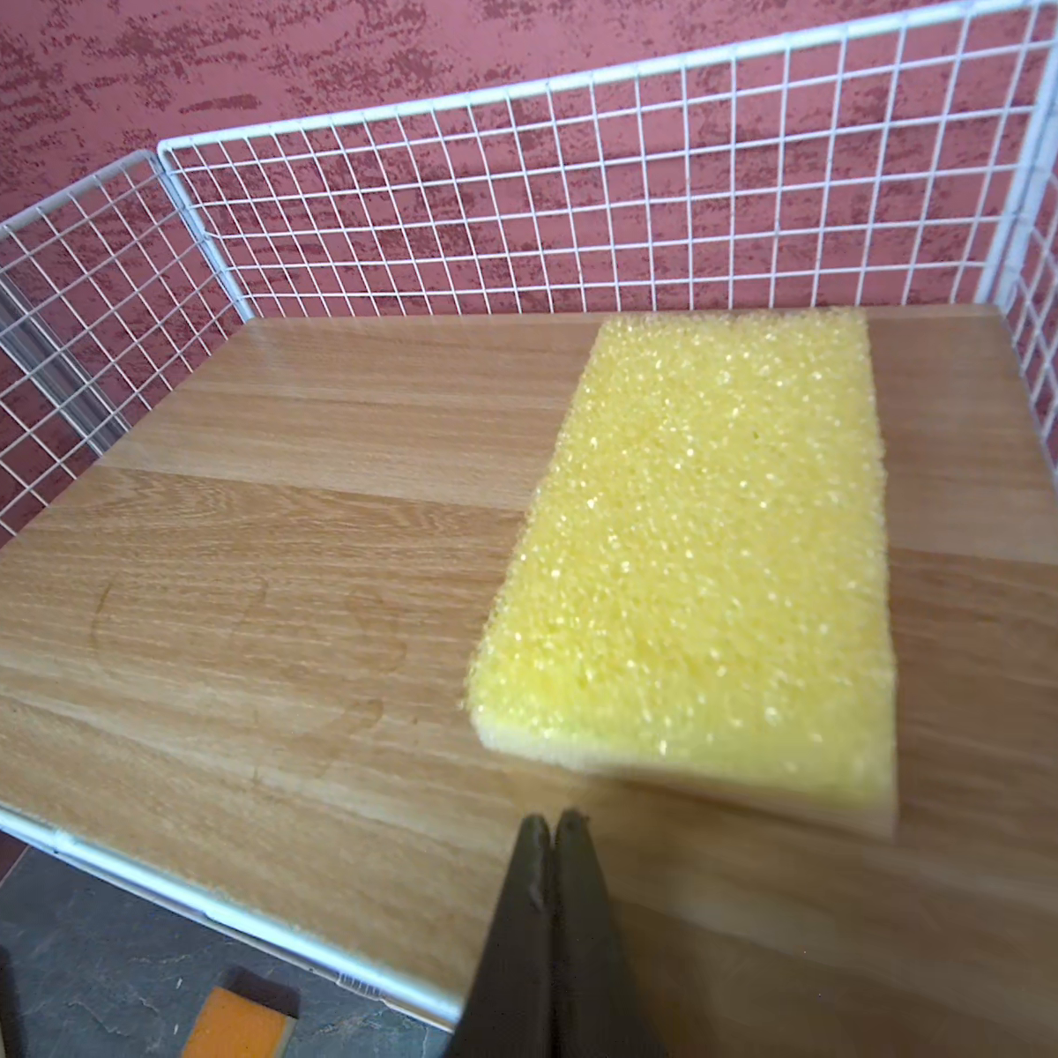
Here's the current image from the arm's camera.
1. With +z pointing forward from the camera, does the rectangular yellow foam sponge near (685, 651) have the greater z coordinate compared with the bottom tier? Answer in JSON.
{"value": "no"}
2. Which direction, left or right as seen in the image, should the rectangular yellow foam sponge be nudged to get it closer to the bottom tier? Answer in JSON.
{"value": "left"}
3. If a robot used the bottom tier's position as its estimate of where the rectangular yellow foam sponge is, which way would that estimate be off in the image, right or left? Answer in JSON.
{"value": "left"}
